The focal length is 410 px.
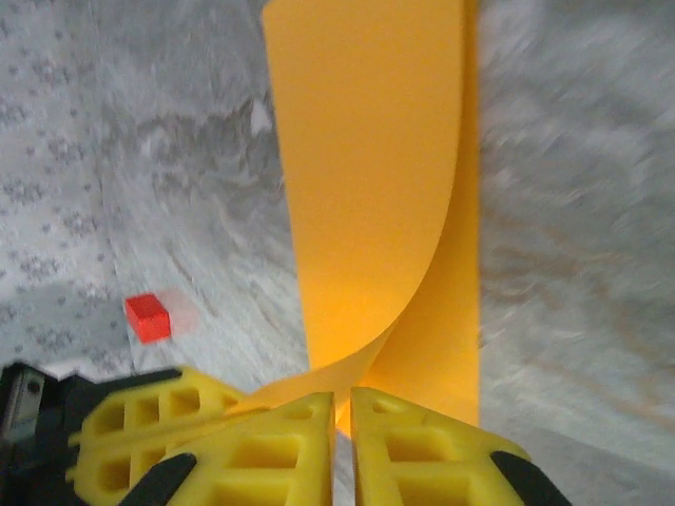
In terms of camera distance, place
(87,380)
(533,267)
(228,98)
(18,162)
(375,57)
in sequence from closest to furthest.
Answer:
(533,267) < (375,57) < (87,380) < (228,98) < (18,162)

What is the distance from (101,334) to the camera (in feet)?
2.217

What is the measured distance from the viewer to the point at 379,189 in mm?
153

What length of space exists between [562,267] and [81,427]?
0.159 metres

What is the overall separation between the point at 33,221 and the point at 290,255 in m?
0.591

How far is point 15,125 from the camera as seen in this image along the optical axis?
23.33 inches

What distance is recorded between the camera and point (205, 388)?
15.2 centimetres

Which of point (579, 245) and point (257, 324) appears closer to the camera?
point (579, 245)

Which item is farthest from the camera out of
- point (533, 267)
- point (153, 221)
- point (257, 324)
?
point (153, 221)

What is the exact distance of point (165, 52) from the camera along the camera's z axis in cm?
30.4

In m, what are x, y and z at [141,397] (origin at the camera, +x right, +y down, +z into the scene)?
(-0.071, 0.052, 0.148)

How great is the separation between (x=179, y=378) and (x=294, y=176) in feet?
0.333

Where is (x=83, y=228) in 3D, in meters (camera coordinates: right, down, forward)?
(-0.407, -0.040, 0.653)

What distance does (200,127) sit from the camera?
0.901ft

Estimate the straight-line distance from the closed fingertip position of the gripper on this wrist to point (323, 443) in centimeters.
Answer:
2.5

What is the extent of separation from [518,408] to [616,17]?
10.4cm

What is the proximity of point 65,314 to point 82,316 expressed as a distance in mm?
24

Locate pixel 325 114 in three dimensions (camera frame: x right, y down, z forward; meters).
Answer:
(-0.006, -0.057, 0.170)

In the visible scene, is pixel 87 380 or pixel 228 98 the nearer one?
pixel 87 380

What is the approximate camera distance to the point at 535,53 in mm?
101

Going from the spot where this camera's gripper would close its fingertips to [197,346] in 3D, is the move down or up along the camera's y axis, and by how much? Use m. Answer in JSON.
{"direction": "down", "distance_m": 0.048}

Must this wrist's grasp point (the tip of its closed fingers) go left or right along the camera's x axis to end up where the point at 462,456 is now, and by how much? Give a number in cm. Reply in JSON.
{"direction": "right", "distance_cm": 1.9}

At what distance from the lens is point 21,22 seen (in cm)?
59.2

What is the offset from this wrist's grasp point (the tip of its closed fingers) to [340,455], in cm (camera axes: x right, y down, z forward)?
(0.0, 6.8, 11.6)

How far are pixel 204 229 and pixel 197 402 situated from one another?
0.566 feet

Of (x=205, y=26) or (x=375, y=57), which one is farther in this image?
(x=205, y=26)

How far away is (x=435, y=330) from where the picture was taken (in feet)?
0.472
